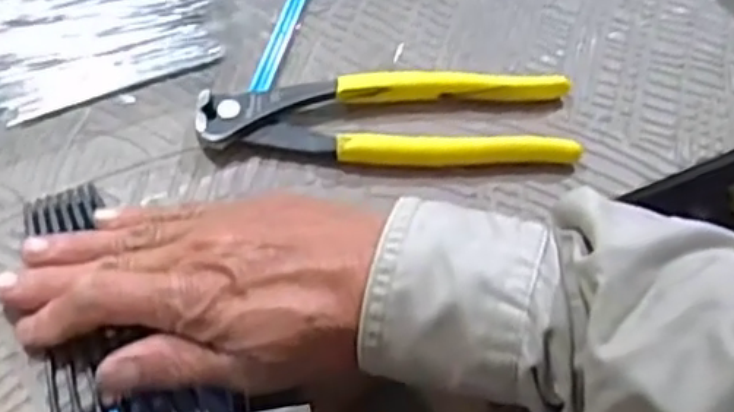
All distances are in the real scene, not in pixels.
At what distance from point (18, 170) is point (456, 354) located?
211 millimetres

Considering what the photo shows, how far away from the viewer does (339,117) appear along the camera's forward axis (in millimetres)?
387

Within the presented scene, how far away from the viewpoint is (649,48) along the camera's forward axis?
0.408m

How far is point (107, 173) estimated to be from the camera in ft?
1.212

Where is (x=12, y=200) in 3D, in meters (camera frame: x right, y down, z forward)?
(-0.152, -0.002, 0.362)

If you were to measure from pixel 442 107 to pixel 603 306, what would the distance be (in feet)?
0.481

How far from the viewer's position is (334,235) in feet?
1.022

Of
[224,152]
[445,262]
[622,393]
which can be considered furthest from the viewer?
[224,152]

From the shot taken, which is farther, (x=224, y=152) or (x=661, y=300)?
(x=224, y=152)

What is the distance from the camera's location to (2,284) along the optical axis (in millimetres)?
324

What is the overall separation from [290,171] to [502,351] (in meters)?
0.134

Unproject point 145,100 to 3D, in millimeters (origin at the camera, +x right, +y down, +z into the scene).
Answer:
(-102, -49, 389)

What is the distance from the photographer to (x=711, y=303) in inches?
10.30

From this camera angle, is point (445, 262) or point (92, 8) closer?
point (445, 262)

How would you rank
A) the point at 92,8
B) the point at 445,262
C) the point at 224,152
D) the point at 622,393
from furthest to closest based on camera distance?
the point at 92,8 → the point at 224,152 → the point at 445,262 → the point at 622,393

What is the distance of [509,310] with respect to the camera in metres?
0.285

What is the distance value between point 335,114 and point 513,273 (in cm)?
13.4

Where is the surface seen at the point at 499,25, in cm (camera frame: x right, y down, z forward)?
(6.5, -8.9, 41.7)

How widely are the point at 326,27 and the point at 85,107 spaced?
0.120 metres

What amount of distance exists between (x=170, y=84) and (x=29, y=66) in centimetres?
6.7

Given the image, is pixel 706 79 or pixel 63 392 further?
pixel 706 79

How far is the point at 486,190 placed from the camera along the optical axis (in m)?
0.368

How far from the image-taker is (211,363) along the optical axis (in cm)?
30.4
